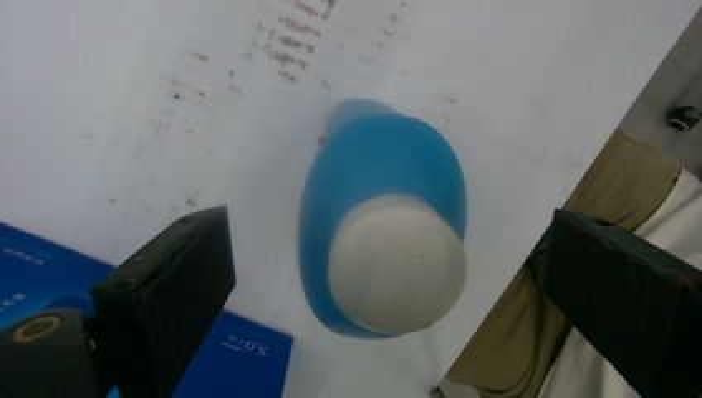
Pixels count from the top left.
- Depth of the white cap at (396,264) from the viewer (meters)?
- approximately 0.073 m
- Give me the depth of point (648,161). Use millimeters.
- approximately 386 mm
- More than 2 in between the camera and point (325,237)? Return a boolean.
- true
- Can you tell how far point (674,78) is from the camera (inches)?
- approximately 33.9 in
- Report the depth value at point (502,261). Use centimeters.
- approximately 29.3 cm
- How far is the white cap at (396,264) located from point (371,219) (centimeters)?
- approximately 1.2 cm
